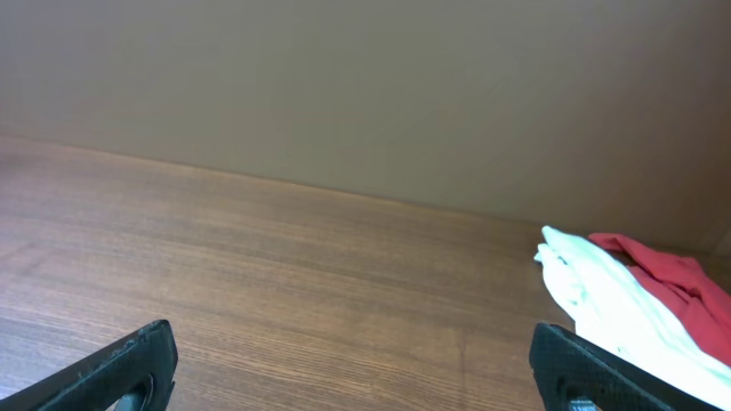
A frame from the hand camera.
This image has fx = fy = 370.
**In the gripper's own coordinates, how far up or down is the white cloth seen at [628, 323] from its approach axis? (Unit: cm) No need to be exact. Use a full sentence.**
The TCP, moving up or down in the gripper's frame to center on the white cloth seen at [628, 323], needs to go 19 cm down.

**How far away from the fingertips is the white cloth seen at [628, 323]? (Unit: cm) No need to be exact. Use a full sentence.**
Measured from the fingertips, the white cloth is 39 cm away.

